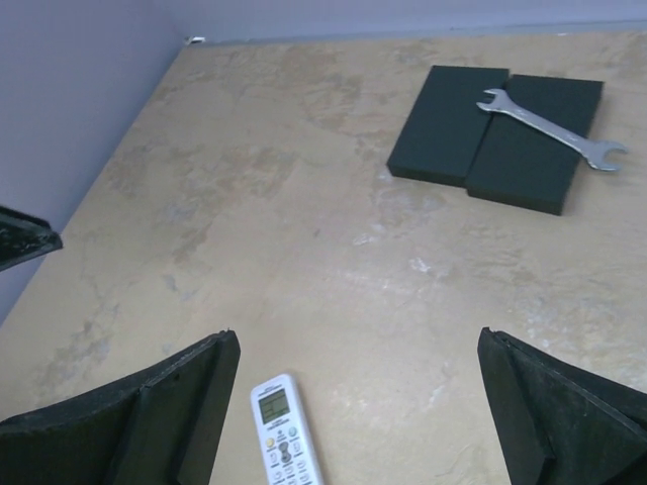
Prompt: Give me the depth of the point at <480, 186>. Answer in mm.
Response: 450mm

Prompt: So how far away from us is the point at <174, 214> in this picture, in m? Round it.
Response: 0.67m

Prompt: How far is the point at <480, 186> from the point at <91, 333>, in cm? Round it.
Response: 54cm

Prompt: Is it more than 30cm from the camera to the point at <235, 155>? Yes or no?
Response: yes

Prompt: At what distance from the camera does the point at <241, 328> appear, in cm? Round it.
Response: 52cm

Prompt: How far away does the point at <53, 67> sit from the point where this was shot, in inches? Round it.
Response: 29in

